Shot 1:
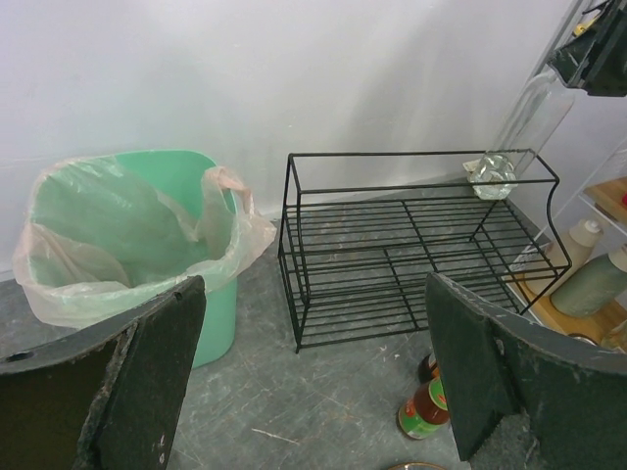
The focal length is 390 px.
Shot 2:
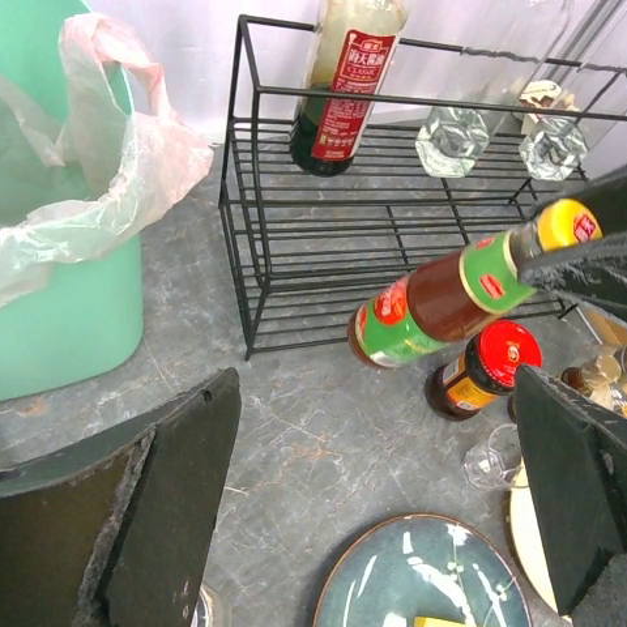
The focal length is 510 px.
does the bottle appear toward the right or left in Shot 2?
Right.
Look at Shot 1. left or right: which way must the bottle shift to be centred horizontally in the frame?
Left.
